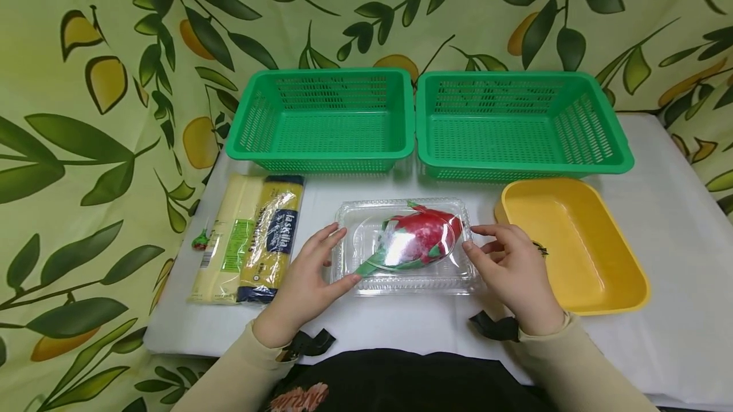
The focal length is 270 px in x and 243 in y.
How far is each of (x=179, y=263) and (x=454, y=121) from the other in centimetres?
66.8

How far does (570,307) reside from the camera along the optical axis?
0.433 m

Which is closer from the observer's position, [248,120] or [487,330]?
[487,330]

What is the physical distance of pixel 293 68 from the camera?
588mm

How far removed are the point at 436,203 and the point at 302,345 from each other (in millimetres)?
312

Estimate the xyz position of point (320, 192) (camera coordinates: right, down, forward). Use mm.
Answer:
(-95, -32, 563)

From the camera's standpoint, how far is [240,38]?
21.24 inches

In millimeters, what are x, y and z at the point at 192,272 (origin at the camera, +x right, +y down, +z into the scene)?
(-319, 136, 491)

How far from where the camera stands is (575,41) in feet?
1.599

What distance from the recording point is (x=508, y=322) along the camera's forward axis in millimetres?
373

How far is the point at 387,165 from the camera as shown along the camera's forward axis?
55.2 centimetres

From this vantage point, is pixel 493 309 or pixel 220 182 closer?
pixel 493 309

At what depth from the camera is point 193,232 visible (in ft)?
1.724

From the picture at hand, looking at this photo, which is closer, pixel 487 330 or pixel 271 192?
pixel 487 330

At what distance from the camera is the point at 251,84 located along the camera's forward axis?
0.567 meters

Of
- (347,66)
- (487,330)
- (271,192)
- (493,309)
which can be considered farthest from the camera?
(347,66)

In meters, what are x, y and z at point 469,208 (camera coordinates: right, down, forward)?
(0.208, 0.004, 0.531)

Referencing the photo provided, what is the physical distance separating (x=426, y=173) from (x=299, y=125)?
332 mm

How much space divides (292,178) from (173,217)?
0.718 ft

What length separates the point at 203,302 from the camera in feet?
1.466

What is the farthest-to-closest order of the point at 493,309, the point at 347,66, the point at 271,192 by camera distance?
1. the point at 347,66
2. the point at 271,192
3. the point at 493,309

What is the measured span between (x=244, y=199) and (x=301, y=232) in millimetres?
140

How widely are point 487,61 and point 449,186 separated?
0.958 feet
